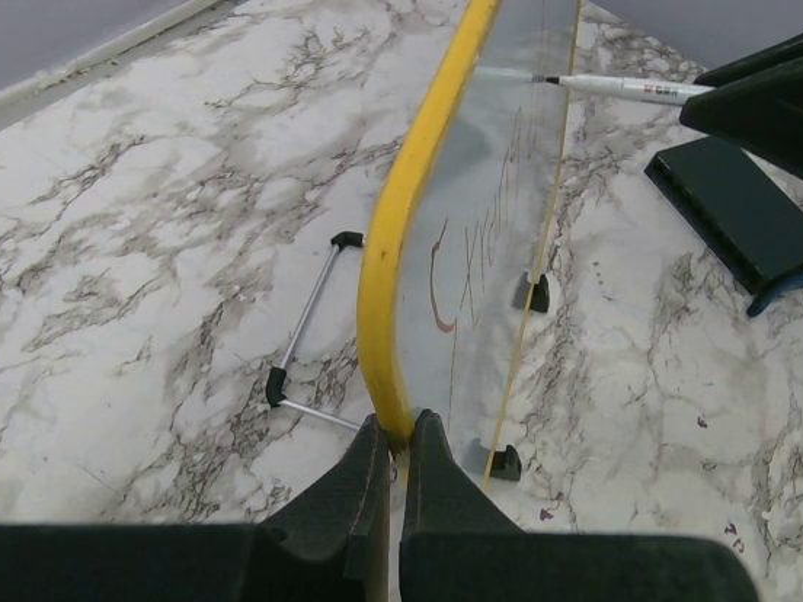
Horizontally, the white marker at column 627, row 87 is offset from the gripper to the right.
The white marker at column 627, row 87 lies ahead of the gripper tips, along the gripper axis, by 7.1in.
